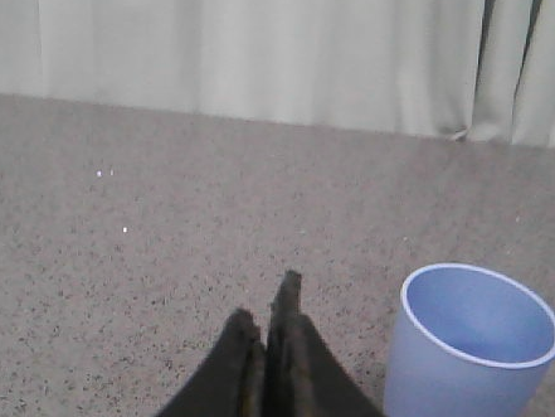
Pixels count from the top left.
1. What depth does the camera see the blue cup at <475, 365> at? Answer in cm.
27.9 centimeters.
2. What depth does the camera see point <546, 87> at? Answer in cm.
76.4 centimeters.
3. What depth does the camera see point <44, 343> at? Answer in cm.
40.0 centimeters.
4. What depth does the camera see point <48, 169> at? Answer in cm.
59.4 centimeters.
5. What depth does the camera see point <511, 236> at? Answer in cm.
59.5 centimeters.
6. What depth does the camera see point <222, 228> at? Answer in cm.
54.2 centimeters.
